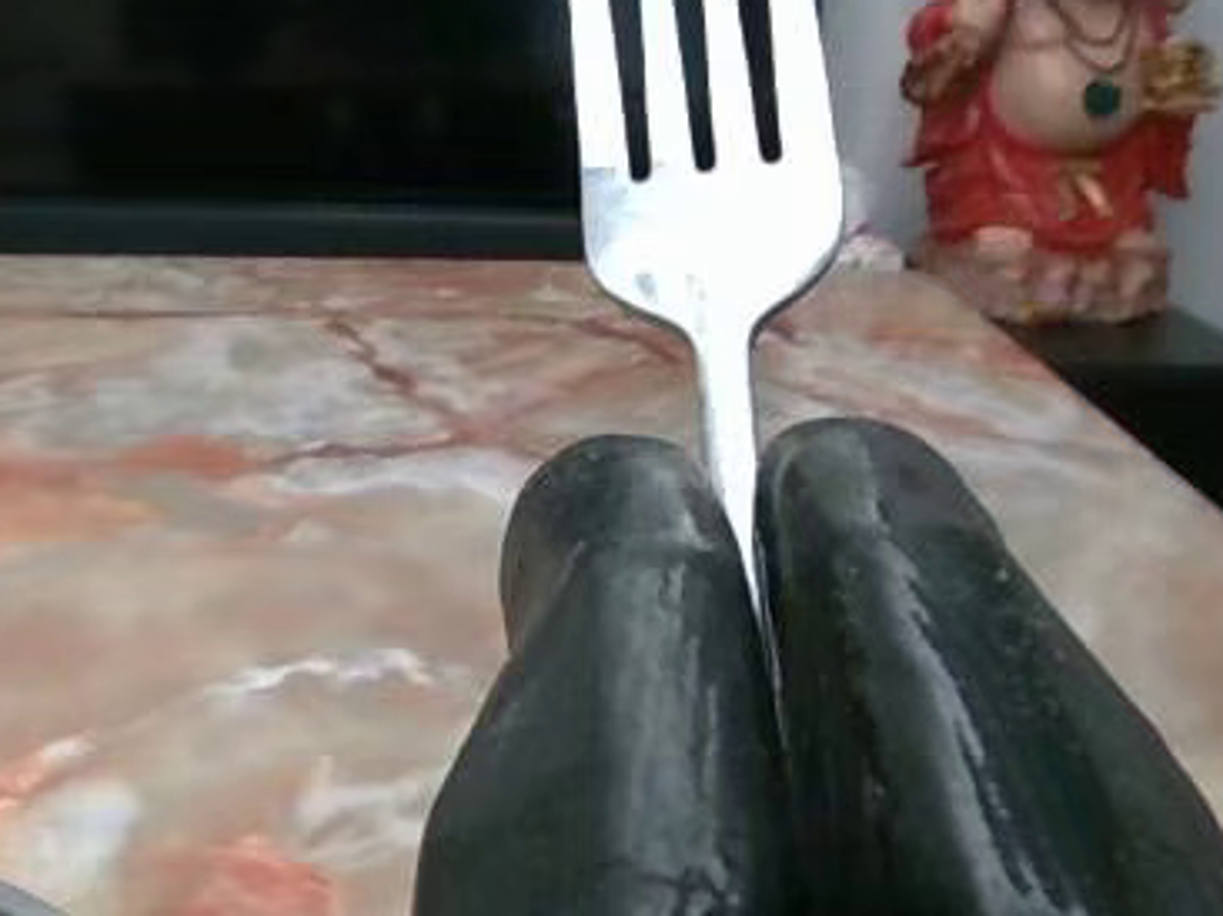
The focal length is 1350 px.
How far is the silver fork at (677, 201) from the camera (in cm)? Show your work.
Physical span ≈ 2.4 cm
Edge pixels: (582, 211), (842, 185)
Apparent span = √((842 - 582)² + (211 - 185)²) = 261 px
Distance from the camera = focal length × physical span / apparent span = 1350 × 2.4 / 261 = 12.4 cm
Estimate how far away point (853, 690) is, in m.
0.069
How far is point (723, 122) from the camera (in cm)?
12.8
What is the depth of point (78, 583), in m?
0.450
